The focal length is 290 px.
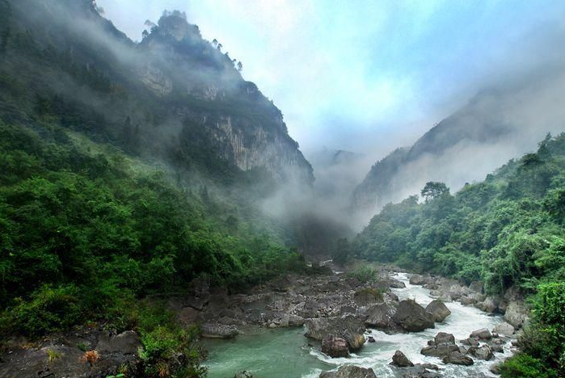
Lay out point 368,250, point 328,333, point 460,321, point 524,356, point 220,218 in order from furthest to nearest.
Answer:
point 368,250
point 220,218
point 460,321
point 328,333
point 524,356

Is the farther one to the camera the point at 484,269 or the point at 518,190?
the point at 518,190

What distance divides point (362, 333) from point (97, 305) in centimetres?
1538

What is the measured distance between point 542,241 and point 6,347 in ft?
110

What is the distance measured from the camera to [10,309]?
984 cm

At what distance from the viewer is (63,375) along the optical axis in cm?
841

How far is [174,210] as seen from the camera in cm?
2710

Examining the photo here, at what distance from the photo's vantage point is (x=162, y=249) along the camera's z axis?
933 inches

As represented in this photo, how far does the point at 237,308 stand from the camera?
2575 centimetres

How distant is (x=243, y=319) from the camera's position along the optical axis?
917 inches

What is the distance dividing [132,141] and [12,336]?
63.6 metres

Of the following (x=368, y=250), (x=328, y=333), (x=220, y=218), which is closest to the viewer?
(x=328, y=333)

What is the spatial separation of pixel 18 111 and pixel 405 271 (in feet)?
211

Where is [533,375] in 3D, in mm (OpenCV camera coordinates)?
(8598, 6384, 9126)

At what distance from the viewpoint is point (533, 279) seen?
21.3 m

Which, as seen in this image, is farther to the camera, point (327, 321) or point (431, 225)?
point (431, 225)

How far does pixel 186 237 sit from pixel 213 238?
656 cm

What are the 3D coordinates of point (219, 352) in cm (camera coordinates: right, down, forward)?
(-377, 991, 1716)

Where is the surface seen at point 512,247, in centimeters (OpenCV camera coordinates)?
(2088, 535, 2480)

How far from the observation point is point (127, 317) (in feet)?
39.2

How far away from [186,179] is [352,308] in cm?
5837

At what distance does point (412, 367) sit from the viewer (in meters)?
14.0

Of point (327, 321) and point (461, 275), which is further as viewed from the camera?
point (461, 275)
